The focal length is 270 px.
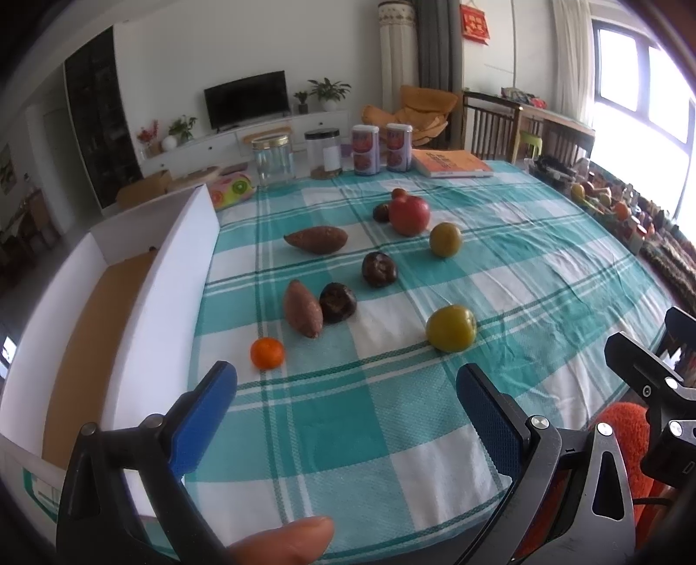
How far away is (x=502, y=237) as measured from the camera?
1.314ft

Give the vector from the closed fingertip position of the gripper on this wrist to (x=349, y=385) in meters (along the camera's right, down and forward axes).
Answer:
(0.005, 0.057, 0.111)

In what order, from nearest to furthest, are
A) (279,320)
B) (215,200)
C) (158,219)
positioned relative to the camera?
(279,320) → (158,219) → (215,200)

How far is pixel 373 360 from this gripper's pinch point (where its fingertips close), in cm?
13.6

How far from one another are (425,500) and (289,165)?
2.078 feet

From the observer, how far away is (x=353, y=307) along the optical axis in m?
0.296

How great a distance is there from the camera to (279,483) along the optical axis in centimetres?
17.5

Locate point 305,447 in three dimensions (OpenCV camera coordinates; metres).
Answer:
(-0.033, 0.137, 0.200)

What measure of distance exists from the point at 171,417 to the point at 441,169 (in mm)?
674

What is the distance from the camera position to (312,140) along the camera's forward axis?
55.0cm

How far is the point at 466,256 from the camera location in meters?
0.370

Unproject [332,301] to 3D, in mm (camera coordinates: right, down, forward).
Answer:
(-14, 15, 292)

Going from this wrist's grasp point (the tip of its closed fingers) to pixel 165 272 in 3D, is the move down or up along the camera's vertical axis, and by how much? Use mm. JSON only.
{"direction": "up", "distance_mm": 51}

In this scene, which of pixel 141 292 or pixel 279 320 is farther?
pixel 279 320

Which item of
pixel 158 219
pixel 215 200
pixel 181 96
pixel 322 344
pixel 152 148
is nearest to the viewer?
pixel 322 344

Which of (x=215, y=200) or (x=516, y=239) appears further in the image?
(x=215, y=200)

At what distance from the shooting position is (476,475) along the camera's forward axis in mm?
164

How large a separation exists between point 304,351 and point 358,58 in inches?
123.06

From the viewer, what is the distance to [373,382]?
0.241m

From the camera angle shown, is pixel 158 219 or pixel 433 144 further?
pixel 433 144

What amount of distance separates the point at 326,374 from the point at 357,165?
0.515 m

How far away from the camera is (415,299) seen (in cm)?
31.3

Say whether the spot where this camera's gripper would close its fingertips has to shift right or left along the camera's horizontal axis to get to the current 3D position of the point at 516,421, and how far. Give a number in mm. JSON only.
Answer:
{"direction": "right", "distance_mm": 55}

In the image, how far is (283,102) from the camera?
7.455 feet

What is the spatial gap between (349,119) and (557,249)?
9.123 ft

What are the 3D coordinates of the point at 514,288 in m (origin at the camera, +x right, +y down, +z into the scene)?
(0.232, 0.001, 0.315)

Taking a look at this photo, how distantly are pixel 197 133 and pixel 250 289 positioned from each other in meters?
2.906
